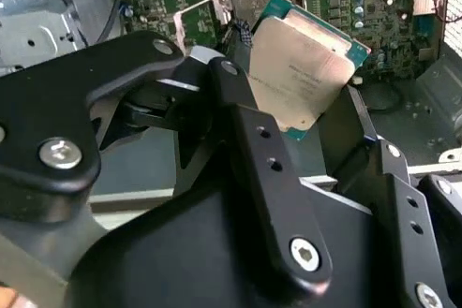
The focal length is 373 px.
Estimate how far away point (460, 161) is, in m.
0.272
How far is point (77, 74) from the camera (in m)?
0.083
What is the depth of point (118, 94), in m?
0.091
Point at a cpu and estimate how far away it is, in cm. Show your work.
Position in the image: (299, 69)
Endpoints: (251, 43), (336, 95)
Apparent span = sqrt((336 - 251)^2 + (95 - 43)^2) = 100 px
Real span ≈ 4.3 cm
Distance = focal length * real span / apparent span = 373 * 4.3 / 100 = 16.0 cm
